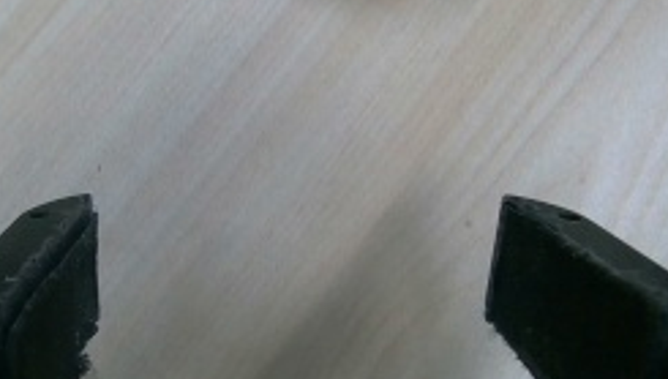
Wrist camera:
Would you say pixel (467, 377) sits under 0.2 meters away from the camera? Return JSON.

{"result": true}

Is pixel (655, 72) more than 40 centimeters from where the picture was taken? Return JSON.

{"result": false}

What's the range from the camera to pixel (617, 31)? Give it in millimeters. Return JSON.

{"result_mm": 149}

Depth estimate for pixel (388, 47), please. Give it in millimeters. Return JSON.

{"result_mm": 143}

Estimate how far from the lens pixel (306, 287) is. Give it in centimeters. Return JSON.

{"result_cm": 13.2}

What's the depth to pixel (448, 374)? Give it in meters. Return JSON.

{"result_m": 0.132}

